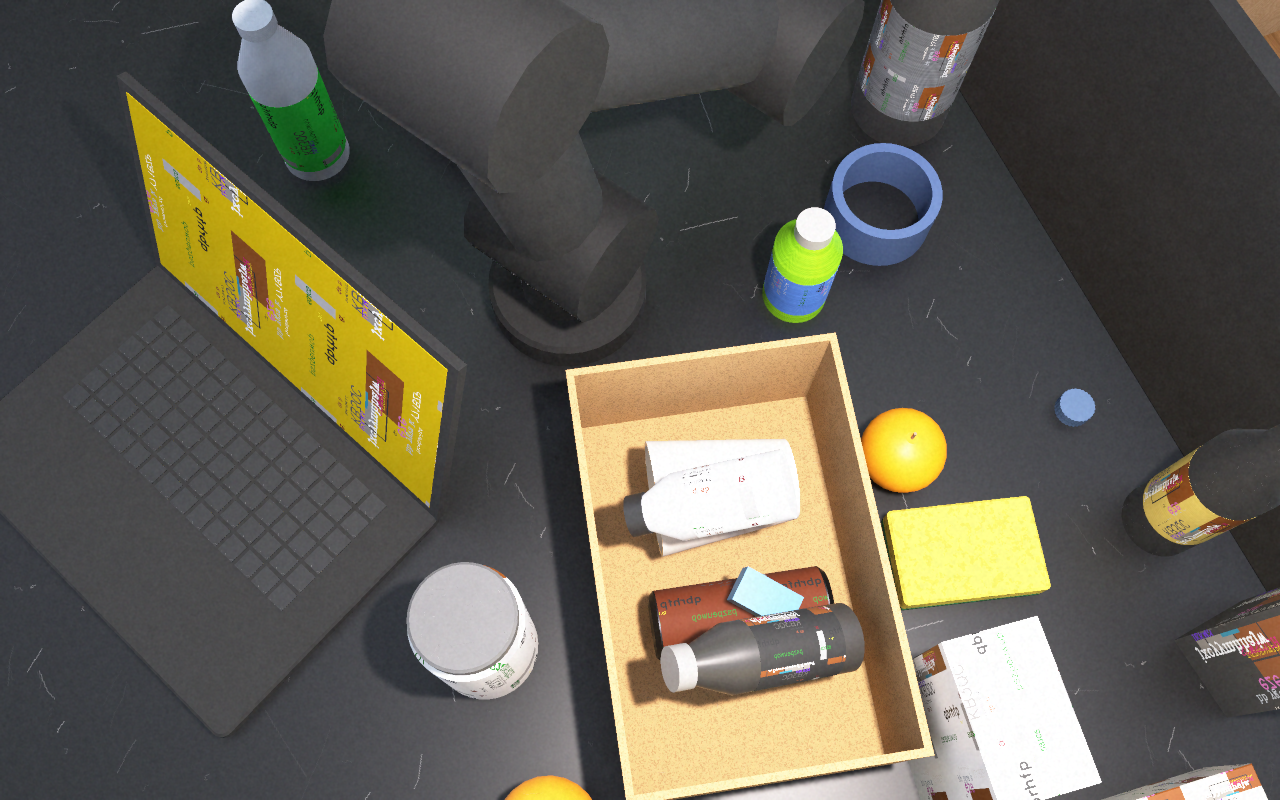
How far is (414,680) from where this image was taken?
0.852 metres

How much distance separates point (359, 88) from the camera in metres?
0.583

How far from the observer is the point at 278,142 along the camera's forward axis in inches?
37.55

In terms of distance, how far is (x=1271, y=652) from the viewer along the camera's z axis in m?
0.758

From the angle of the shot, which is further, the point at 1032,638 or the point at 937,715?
the point at 937,715

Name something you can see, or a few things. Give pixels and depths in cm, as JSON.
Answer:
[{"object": "cap", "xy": [1074, 407], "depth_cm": 92.1}, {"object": "block", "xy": [762, 594], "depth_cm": 80.0}]

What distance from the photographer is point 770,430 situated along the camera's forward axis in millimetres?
922

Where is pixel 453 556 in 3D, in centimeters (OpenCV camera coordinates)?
(-14.7, 12.3, 88.5)

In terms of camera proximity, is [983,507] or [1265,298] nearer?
[983,507]

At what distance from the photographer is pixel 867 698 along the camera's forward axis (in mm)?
848

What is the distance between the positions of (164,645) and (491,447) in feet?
0.944

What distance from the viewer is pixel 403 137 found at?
1019 mm

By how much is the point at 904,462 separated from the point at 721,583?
0.552 ft

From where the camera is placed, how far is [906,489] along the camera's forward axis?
87.2 centimetres

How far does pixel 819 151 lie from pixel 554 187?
1.317ft

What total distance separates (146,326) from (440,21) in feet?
1.706

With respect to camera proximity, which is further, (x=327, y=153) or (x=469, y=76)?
(x=327, y=153)

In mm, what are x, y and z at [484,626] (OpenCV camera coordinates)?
(-100, 146, 724)
